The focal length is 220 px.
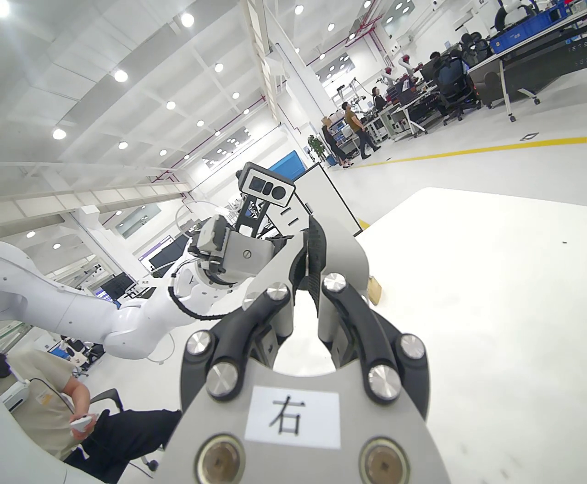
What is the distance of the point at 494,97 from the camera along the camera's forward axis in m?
2.919

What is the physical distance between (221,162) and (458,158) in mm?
5659

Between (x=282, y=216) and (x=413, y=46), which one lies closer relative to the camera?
(x=282, y=216)

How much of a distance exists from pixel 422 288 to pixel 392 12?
26.525ft

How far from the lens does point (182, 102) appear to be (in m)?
4.611

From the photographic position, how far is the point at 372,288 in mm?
406

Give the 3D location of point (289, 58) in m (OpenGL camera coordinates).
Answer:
(-0.147, 3.854, -4.714)

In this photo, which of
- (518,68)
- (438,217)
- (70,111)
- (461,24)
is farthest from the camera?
(461,24)

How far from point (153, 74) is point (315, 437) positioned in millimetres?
5081

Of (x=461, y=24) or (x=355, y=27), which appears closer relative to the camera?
(x=461, y=24)

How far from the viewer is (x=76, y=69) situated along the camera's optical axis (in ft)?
8.153

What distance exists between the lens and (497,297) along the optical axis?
0.876 ft

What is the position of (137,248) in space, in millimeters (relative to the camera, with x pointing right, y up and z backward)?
(-4378, -465, -5811)

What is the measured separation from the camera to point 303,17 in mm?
4545

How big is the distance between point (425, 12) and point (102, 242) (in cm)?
908.7

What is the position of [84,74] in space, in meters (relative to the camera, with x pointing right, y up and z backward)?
(-2.884, 2.126, -2.613)

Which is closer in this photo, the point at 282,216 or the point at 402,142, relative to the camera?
the point at 282,216

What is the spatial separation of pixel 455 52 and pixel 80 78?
5851 millimetres

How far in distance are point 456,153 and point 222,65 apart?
4.748m

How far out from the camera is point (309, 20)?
15.528 feet

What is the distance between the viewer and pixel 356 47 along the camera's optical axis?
6.092 meters

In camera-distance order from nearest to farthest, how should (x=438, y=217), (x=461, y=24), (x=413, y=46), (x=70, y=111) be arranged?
(x=438, y=217) → (x=70, y=111) → (x=461, y=24) → (x=413, y=46)

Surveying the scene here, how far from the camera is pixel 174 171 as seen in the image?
6196mm
